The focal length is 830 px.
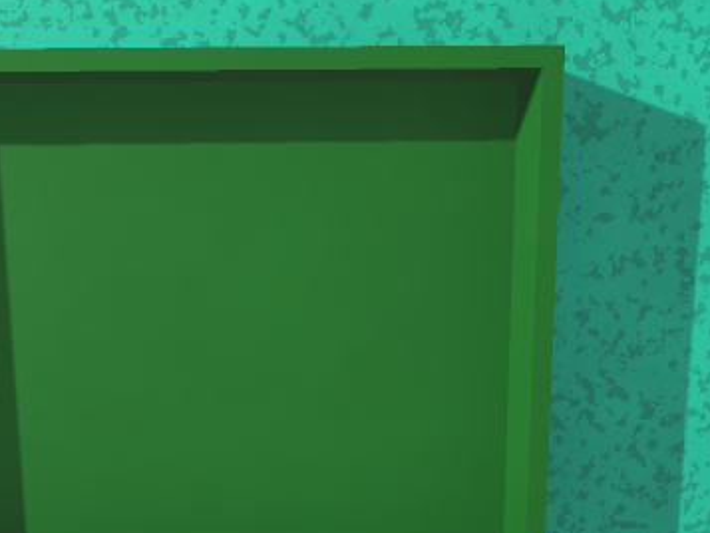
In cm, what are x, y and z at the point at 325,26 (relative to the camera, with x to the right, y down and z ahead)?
(-1.1, -8.2, 29.6)

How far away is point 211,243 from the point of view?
11.62 inches

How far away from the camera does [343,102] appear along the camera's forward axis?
296 mm

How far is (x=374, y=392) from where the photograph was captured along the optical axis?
30.5cm

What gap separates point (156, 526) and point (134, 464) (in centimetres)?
2.5

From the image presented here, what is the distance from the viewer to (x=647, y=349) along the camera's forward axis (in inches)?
12.48

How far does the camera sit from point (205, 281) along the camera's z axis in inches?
11.65

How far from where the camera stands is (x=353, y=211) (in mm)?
299

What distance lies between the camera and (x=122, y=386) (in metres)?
0.296

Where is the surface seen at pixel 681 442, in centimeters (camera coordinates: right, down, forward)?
(12.4, 6.8, 32.2)

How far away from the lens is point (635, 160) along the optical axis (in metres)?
0.310
